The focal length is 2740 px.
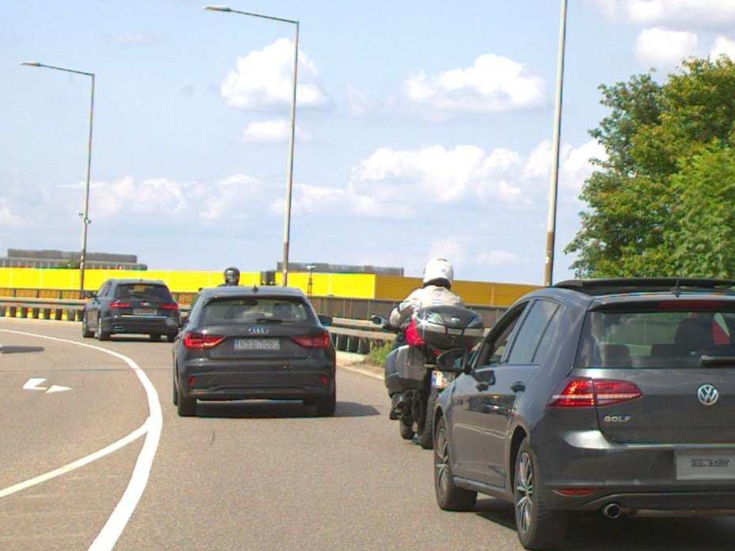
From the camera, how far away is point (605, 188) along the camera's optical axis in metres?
50.5

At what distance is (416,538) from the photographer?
625 inches

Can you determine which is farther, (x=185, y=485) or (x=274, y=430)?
(x=274, y=430)

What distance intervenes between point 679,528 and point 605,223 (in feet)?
120

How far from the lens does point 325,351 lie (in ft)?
93.8

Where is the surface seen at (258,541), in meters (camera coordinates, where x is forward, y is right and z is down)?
(15.57, -0.62, 1.51)

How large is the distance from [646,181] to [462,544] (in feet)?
115

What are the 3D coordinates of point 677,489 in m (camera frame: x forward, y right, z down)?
(13.77, 1.56, 1.08)

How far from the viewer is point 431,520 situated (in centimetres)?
1714

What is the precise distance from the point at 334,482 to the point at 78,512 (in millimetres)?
3081

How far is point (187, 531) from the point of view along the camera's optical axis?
1624 cm

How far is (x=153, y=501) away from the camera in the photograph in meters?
18.2

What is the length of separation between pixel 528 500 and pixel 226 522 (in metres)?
2.20

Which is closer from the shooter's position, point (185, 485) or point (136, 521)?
point (136, 521)

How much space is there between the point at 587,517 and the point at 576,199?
36569mm

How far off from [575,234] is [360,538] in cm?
3486

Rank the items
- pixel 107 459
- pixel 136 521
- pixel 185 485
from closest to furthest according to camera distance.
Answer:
1. pixel 136 521
2. pixel 185 485
3. pixel 107 459

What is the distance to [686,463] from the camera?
45.0ft

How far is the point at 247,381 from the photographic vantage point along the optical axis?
28509mm

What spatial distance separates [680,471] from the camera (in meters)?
13.8

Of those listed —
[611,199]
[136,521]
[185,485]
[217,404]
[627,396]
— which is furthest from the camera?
[611,199]

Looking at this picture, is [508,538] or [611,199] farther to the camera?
[611,199]

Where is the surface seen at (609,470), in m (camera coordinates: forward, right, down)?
(13.85, 1.22, 0.98)
